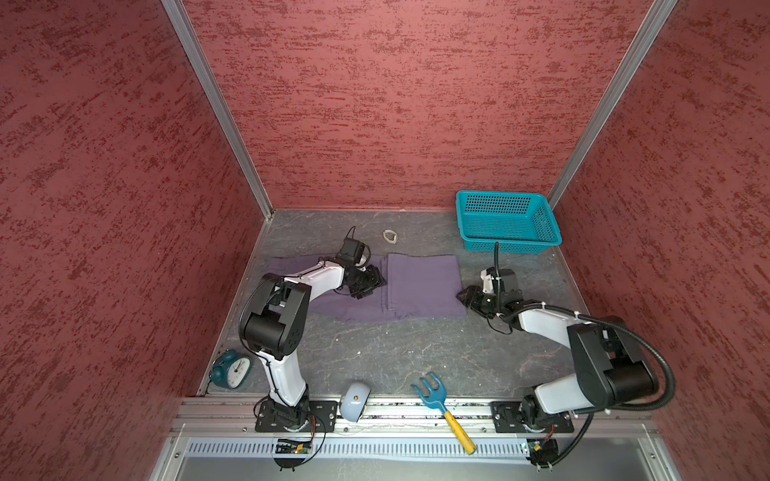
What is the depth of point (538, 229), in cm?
113.6
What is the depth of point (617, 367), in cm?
45.7
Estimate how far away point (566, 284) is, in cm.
104.6
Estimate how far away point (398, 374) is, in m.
0.82
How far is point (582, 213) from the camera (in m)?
1.04
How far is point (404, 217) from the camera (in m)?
1.23
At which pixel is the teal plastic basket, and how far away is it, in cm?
(524, 223), 122.9 cm
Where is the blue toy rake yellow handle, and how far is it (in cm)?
(436, 398), 76.7 cm
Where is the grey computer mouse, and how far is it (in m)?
(355, 398), 0.696 m
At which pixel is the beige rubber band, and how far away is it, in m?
(395, 240), 1.114 m
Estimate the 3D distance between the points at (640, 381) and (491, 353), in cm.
45.1
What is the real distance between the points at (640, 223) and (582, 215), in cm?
25.0
